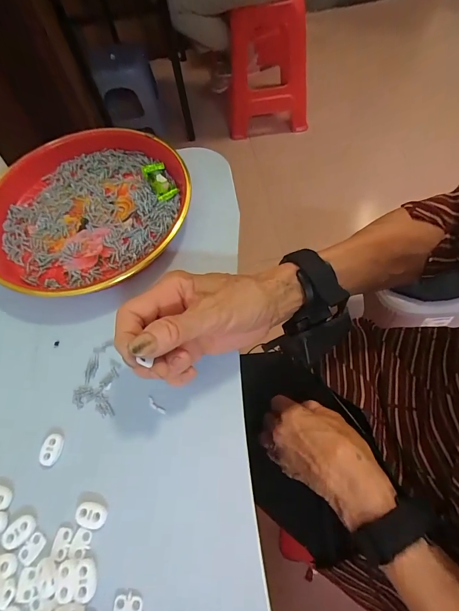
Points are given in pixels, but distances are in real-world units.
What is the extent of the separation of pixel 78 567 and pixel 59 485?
5.4 centimetres

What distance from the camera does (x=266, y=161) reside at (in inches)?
69.34

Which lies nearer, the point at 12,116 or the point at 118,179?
the point at 118,179

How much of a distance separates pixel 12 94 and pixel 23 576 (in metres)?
2.08

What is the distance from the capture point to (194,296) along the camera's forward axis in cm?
23.6

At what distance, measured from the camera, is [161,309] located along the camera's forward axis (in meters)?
0.23

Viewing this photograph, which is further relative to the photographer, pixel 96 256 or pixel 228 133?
pixel 228 133

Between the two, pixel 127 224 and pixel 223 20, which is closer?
pixel 127 224

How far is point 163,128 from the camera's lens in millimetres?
1660

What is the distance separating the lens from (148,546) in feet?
0.71

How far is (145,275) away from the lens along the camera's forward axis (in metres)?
0.31

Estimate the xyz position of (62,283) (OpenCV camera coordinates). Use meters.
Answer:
(-0.162, -0.021, 0.316)

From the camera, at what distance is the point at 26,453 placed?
25.2cm

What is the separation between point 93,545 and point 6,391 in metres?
0.14

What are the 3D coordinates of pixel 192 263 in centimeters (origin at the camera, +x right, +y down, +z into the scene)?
(-3.6, -4.2, 32.3)

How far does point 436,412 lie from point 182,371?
25.0 cm

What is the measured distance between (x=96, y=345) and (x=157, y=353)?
0.11 m

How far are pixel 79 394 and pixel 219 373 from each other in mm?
118

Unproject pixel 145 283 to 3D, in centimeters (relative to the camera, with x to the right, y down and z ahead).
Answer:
(-8.0, -2.1, 31.2)

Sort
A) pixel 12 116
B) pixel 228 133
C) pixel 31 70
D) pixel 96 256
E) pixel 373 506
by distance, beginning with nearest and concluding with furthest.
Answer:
pixel 373 506 < pixel 96 256 < pixel 31 70 < pixel 12 116 < pixel 228 133

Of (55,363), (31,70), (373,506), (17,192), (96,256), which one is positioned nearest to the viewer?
(373,506)

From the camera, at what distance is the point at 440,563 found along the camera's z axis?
8.69 inches

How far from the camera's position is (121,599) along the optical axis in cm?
20.3
